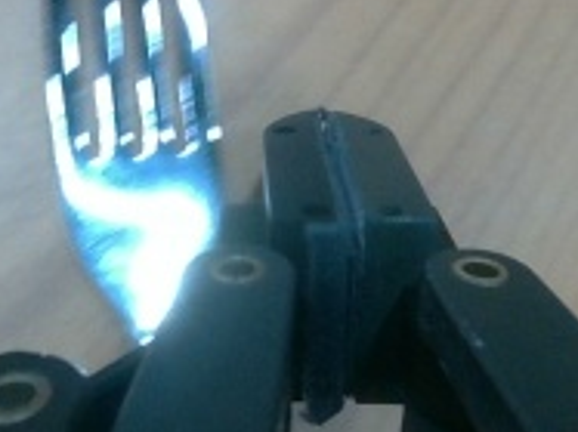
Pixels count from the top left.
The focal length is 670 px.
farther target (pixel x=489, y=381, pixel x=496, y=60)	Pixel x=496, y=60
range to the metal fork near x=131, y=128	10.1 cm
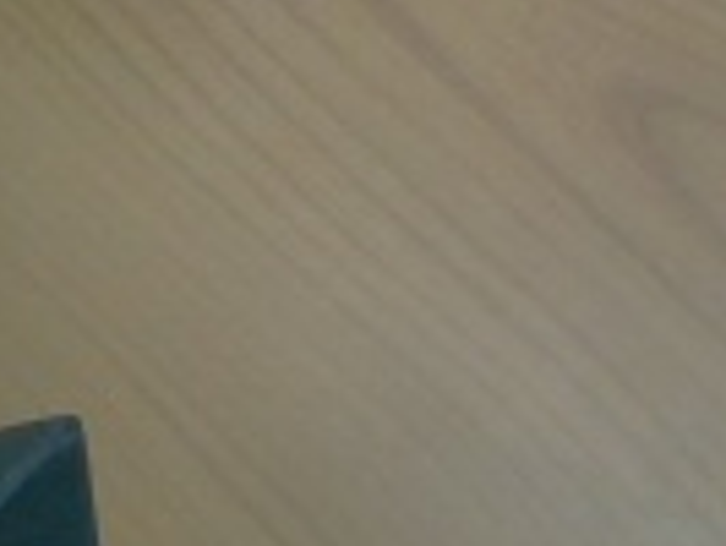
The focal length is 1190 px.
farther target (pixel x=526, y=79, pixel x=450, y=423)	Pixel x=526, y=79
range to the tray near x=515, y=281	20.7 cm
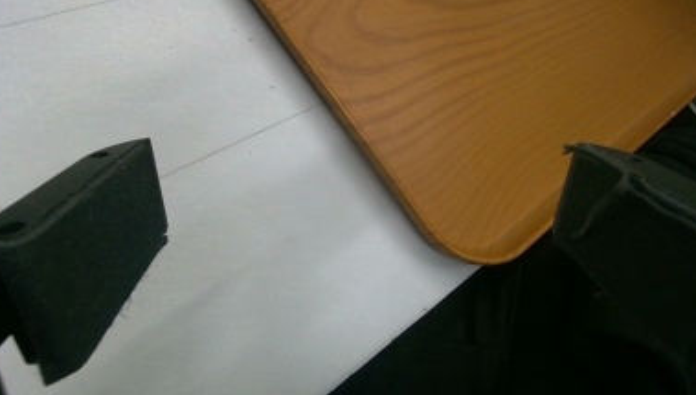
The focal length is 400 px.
farther target (pixel x=32, y=89, pixel x=612, y=76)	Pixel x=612, y=76
range to the wooden tray near x=513, y=90	23.3 cm
